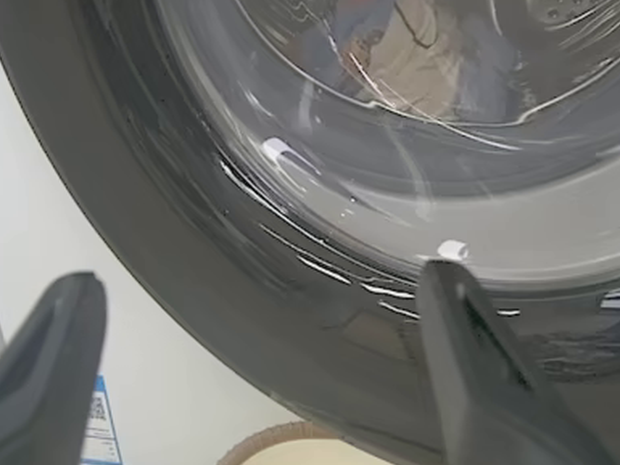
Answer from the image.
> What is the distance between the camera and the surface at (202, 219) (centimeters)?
42.0 cm
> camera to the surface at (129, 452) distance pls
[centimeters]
62.6 cm
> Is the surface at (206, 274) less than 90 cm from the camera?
yes
